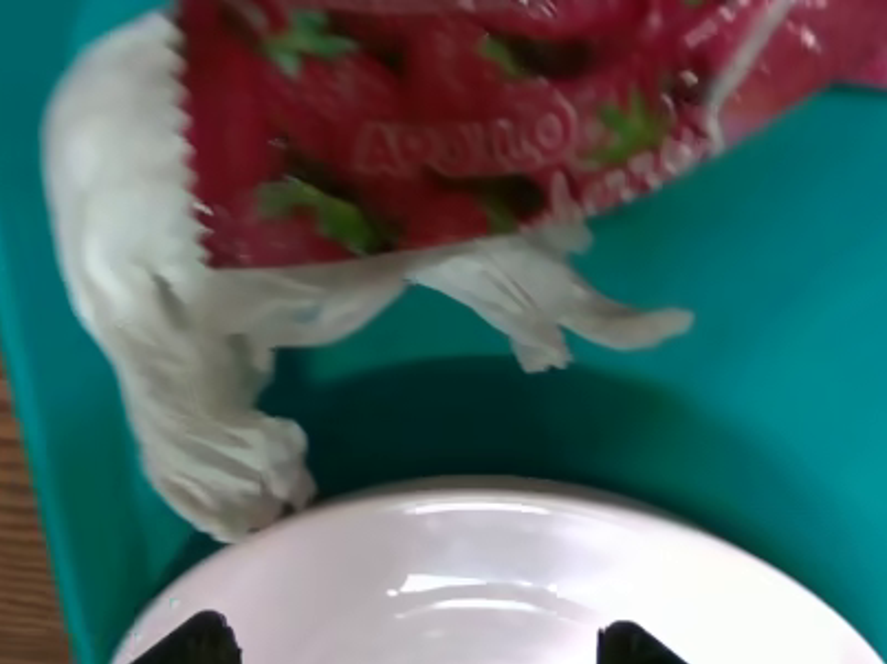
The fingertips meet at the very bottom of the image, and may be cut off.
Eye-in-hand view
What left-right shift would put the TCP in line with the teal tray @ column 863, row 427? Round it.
9cm right
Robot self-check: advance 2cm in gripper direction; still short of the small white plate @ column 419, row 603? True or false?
true
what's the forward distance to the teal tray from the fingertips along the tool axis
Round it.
~5cm
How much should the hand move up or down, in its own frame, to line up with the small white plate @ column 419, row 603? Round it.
4cm down
